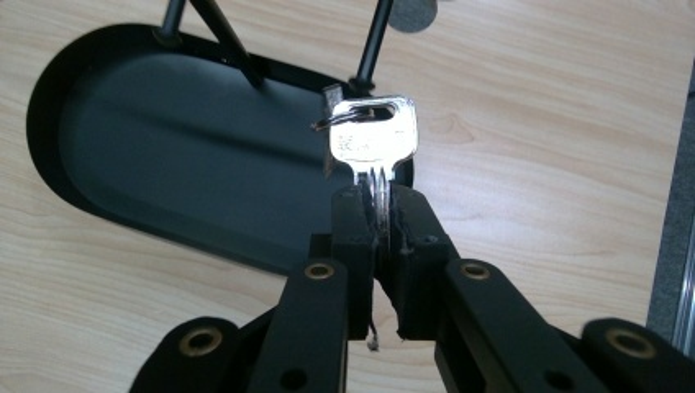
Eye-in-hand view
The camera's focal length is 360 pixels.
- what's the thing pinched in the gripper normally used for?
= opening locks
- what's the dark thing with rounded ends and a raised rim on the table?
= it looks like a shallow tray with rods attached to it.
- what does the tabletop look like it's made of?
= wood or wood-look laminate
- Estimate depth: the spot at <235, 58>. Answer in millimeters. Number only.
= 250
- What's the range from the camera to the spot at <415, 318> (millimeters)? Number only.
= 81
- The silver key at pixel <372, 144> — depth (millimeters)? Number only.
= 112
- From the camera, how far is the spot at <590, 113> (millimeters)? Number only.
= 301
